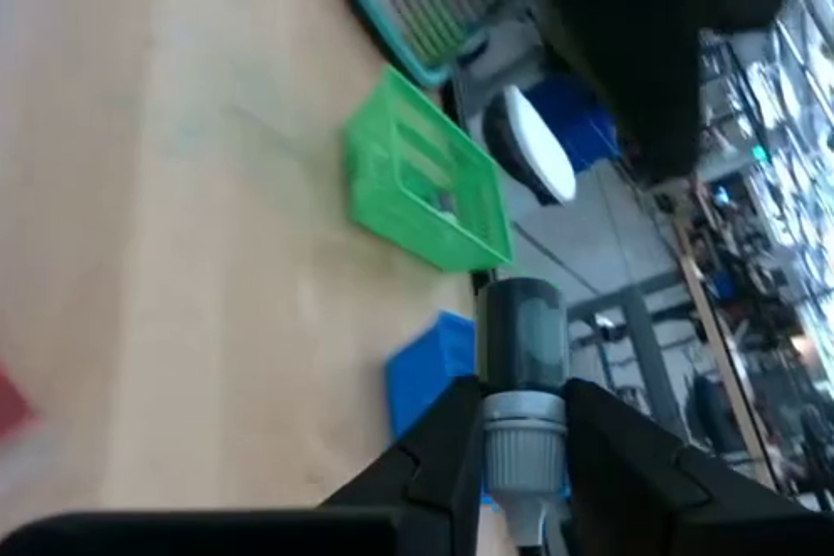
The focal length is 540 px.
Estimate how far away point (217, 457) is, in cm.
23.8
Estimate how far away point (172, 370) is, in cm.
23.3
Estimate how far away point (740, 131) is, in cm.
452.7
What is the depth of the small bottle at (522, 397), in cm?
10.1
